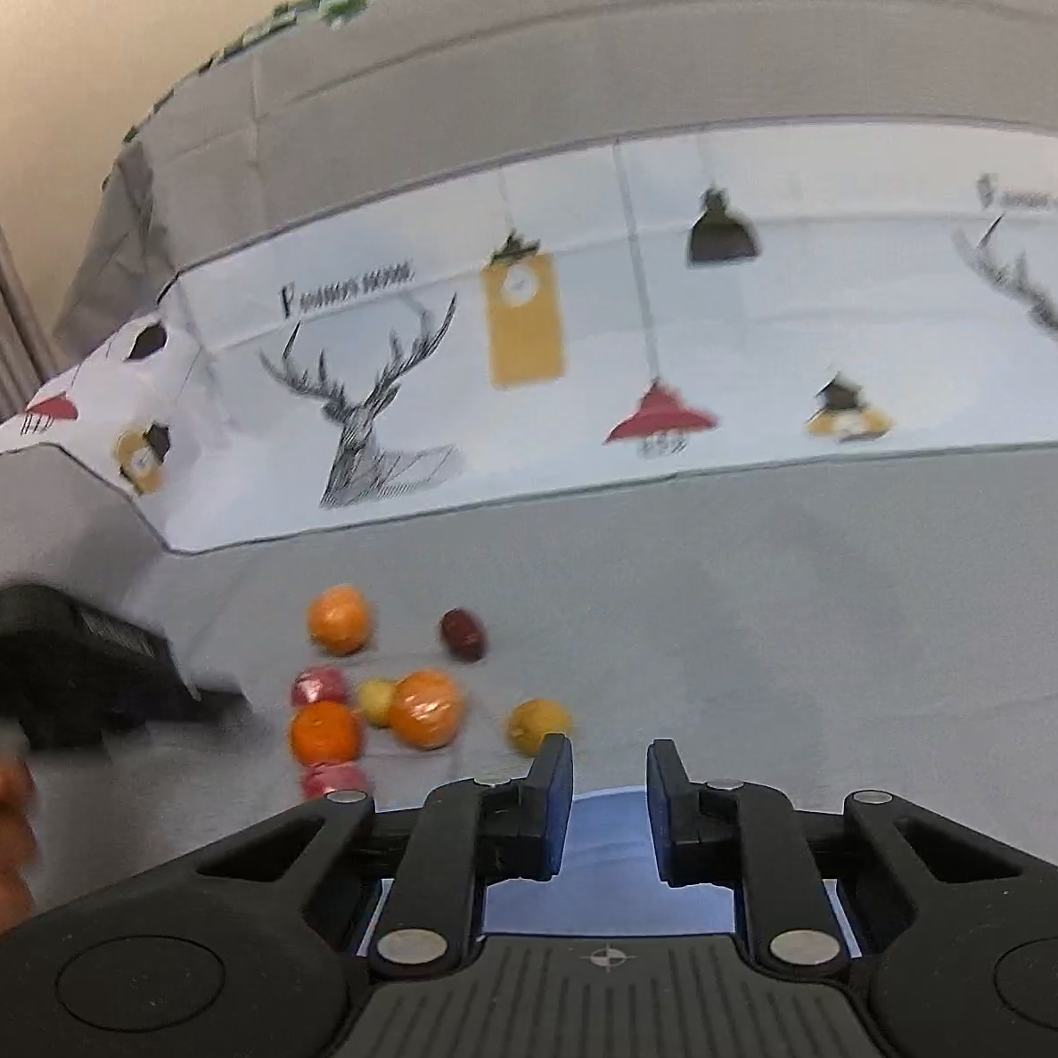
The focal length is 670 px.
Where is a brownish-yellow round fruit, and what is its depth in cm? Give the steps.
Pixel: (534, 714)
Endpoints: (509, 742), (564, 707)
Span in the image = sqrt((564 - 509)^2 + (742 - 707)^2) = 65 px
Real span ≈ 3.1 cm
Depth = focal length * real span / span in the image = 670 * 3.1 / 65 = 32.0 cm
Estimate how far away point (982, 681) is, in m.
0.276
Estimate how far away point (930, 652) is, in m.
0.296
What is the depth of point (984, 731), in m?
0.256
